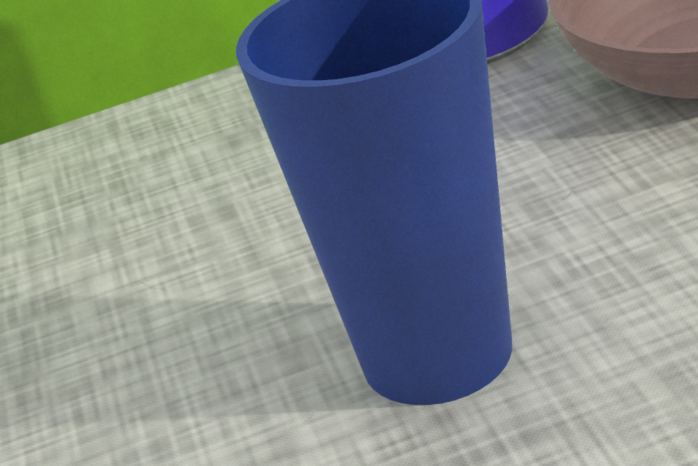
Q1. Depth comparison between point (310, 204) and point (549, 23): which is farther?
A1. That's point (549, 23).

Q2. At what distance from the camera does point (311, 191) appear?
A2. Its depth is about 38.5 centimetres.

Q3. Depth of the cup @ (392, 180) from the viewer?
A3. It's roughly 37.4 centimetres from the lens.

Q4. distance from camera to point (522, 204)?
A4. Maybe 50.1 centimetres.

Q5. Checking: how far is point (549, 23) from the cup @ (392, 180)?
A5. Just about 25.5 centimetres.

